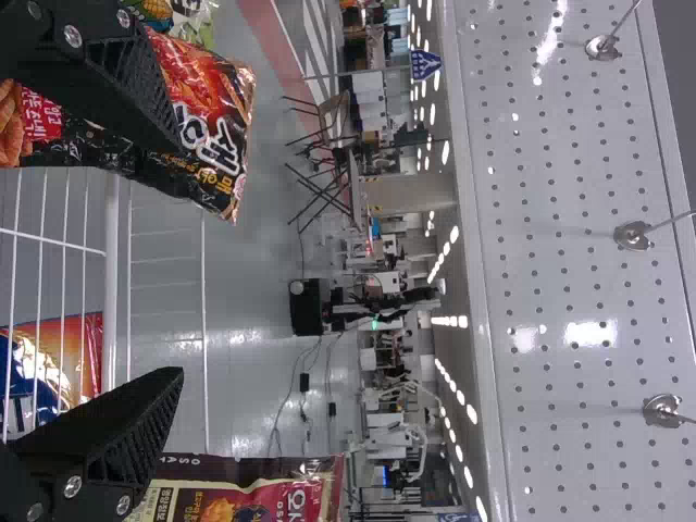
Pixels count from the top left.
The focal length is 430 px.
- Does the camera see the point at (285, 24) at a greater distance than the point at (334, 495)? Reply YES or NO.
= YES.
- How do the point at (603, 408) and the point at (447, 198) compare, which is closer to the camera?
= point at (603, 408)
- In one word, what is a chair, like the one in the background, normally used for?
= Sitting
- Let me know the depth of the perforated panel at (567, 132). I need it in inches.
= 14.8
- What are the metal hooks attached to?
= The metal hooks are attached to the white panel with holes in it.
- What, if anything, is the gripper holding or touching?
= One of its black fingers appears to be touching a shiny red and black snack bag.
